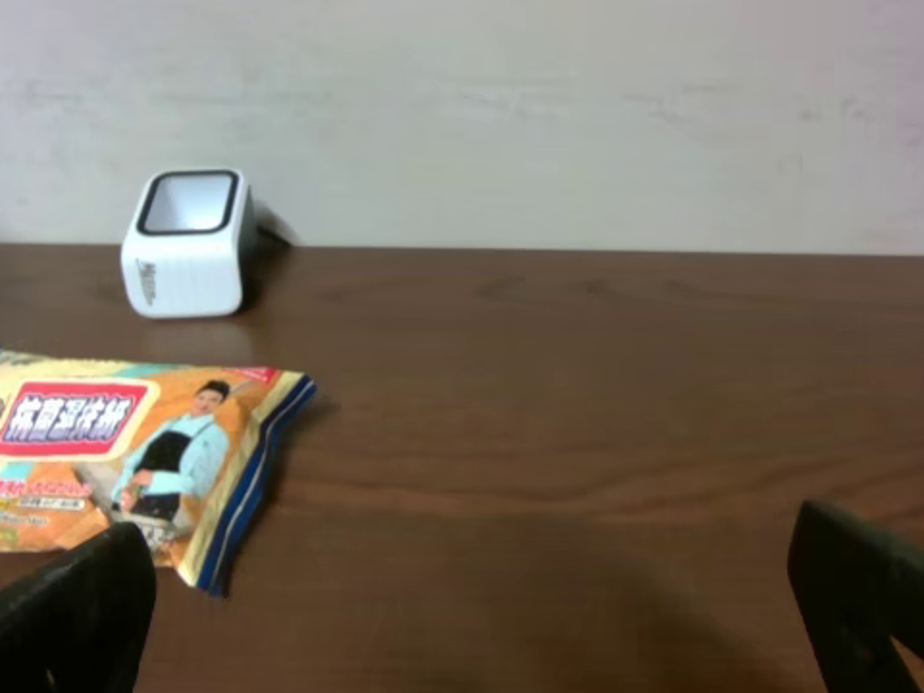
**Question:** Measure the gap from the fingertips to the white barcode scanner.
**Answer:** 0.439m

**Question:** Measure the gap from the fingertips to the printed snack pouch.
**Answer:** 0.291m

